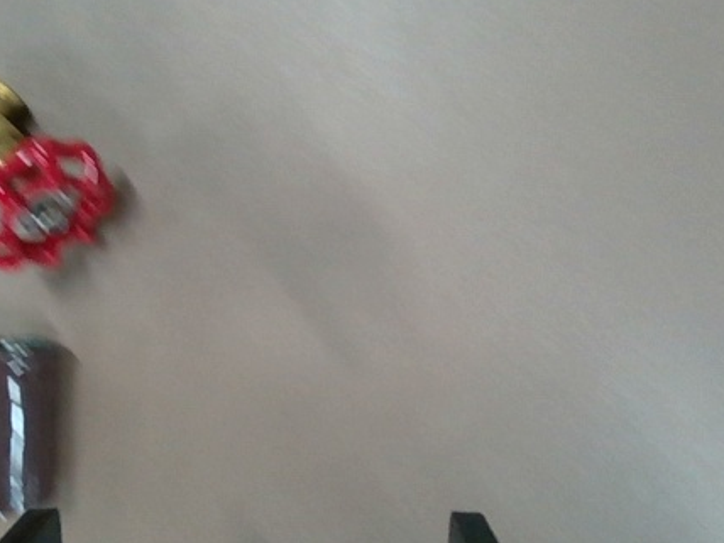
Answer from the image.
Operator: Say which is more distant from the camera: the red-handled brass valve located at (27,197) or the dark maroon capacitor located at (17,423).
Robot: The dark maroon capacitor
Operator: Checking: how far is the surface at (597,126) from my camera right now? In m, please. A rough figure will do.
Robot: About 0.22 meters
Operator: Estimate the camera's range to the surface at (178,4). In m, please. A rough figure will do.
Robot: About 0.23 meters
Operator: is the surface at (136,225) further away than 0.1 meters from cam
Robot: Yes
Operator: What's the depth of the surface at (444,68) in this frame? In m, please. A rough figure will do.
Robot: About 0.22 meters
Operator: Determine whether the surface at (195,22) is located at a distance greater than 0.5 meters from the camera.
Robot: No
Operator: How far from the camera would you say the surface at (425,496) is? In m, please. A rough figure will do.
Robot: About 0.24 meters
